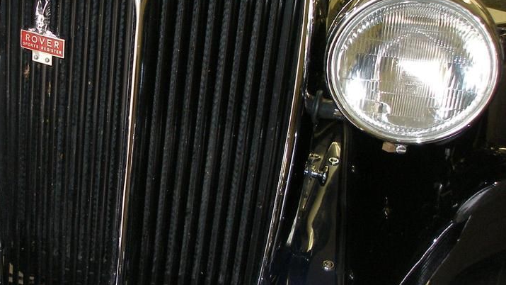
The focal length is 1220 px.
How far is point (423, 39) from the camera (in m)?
1.47
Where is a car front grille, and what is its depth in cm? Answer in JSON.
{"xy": [173, 150], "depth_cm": 160.3}
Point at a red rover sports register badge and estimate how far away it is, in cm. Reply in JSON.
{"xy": [42, 37], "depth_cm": 157.7}
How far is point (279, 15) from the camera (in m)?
1.51
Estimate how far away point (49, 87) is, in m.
1.61
